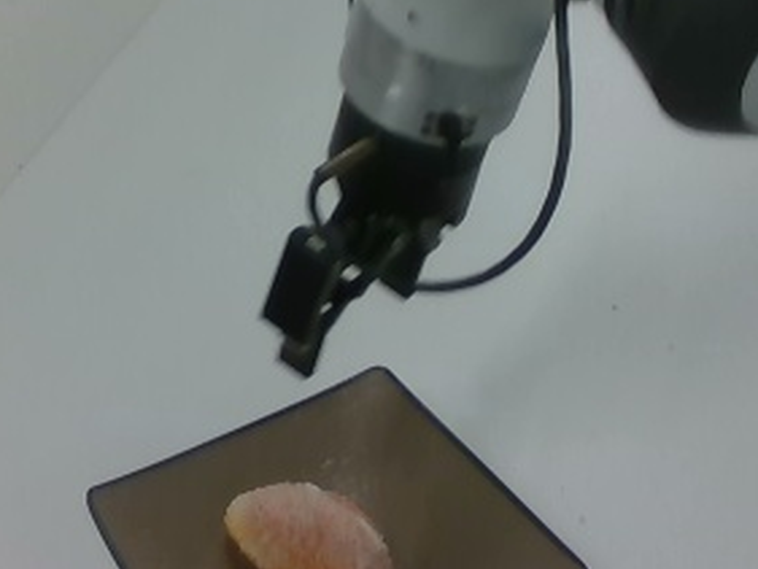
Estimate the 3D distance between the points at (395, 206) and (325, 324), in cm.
8.0
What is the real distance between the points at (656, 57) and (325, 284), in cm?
19.9
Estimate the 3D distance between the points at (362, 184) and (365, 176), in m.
0.005
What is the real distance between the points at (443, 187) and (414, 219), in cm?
2.3
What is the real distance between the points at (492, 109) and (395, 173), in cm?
5.9
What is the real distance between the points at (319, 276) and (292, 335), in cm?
4.1
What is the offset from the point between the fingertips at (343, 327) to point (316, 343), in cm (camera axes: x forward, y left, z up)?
-5.6, 1.7, -0.5
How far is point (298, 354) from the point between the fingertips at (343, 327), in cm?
6.0
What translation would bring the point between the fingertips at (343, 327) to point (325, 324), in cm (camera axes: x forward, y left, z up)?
-6.9, 1.4, 0.6
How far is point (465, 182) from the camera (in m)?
0.785
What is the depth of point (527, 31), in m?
0.716
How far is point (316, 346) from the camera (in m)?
0.840
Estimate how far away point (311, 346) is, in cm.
84.3
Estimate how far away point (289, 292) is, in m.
0.800
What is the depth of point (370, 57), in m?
0.738
